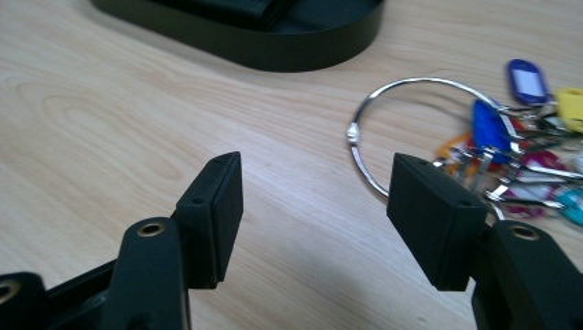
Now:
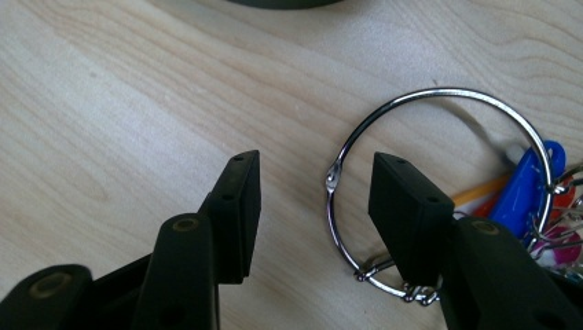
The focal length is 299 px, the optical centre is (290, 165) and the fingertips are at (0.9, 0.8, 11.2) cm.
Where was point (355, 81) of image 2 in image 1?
[352, 96]
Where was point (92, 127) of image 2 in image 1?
[178, 134]
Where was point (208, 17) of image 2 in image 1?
[258, 78]
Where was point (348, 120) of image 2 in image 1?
[352, 112]
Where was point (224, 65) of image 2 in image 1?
[269, 96]
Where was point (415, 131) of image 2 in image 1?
[400, 113]
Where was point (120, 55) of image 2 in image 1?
[204, 98]
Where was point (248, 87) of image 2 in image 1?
[285, 104]
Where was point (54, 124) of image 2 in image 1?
[151, 136]
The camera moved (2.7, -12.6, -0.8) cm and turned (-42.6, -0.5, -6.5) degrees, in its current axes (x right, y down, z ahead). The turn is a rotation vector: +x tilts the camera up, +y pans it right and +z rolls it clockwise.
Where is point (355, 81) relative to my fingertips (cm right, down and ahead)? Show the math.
Same point in image 1: (352, 96)
Lens distortion: small
Without the rotation = (352, 96) rotated by (42.6, 0.5, 6.5) degrees = (431, -253)
Shift in y = -253 - 81 = -334 px
Pixels from centre = -253 - 165 = -418 px
Depth = (focal length * move down - pixels from centre * move ahead) / shift = (299 * (-12.6) - (-418) * (-0.8)) / (-334) = (-3767.4 - 334.4) / (-334) = -4101.8 / (-334) = 12.3 cm
Right of the camera = (x - centre x) * depth / focal length = (355 - 290) * 12.3 / 299 = 2.7 cm
Down from the camera = (y - centre y) * depth / focal length = (81 - 165) * 12.3 / 299 = -3.5 cm
Offset = (right, down, depth) - fingertips = (2.7, -3.5, 12.3) - (0.9, 0.8, 11.2) = (1.8, -4.3, 1.1) cm
Between the fingers? no
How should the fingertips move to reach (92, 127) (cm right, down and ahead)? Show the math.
Same point in image 1: (178, 134)
Lens distortion: small
Without the rotation = (178, 134) rotated by (42.6, 0.5, 6.5) degrees = (147, -196)
Shift in y = -196 - 127 = -323 px
Pixels from centre = -196 - 165 = -361 px
Depth = (focal length * move down - pixels from centre * move ahead) / shift = (299 * (-12.6) - (-361) * (-0.8)) / (-323) = (-3767.4 - 288.8) / (-323) = -4056.2 / (-323) = 12.6 cm
Right of the camera = (x - centre x) * depth / focal length = (92 - 290) * 12.6 / 299 = -8.3 cm
Down from the camera = (y - centre y) * depth / focal length = (127 - 165) * 12.6 / 299 = -1.6 cm
Offset = (right, down, depth) - fingertips = (-8.3, -1.6, 12.6) - (0.9, 0.8, 11.2) = (-9.2, -2.4, 1.4) cm
Between the fingers? no
